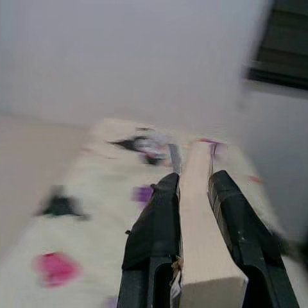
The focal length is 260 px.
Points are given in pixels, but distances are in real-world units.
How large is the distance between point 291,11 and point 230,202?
102.8cm

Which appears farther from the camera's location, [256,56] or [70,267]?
[256,56]

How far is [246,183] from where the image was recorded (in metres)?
0.865

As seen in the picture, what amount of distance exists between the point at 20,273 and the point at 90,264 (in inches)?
4.49

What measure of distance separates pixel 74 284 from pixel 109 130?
0.650 m

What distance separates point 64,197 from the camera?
655 mm

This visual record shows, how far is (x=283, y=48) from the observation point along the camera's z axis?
897 mm

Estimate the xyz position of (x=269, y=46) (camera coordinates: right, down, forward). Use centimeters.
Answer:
(41.3, -38.3, 90.1)

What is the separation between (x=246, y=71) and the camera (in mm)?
946

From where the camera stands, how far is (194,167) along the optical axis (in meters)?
0.111

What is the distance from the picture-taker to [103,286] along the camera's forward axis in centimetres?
45.1

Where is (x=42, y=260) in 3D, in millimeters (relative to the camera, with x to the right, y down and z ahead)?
(-197, 188, 471)

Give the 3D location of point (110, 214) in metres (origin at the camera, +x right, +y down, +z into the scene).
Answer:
(-0.103, 0.142, 0.617)

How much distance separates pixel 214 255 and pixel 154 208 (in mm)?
22

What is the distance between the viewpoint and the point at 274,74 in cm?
92.9

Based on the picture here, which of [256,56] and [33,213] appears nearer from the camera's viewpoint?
[33,213]

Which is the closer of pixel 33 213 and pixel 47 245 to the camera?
pixel 47 245

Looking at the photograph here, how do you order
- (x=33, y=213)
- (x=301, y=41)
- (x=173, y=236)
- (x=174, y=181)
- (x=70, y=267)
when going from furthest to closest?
(x=301, y=41), (x=33, y=213), (x=70, y=267), (x=174, y=181), (x=173, y=236)

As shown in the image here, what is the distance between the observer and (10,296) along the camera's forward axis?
409 millimetres

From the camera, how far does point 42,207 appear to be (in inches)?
26.70

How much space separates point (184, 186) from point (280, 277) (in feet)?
0.139

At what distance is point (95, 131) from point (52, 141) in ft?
0.538

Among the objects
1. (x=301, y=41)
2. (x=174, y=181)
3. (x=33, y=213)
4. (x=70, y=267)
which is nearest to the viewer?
(x=174, y=181)
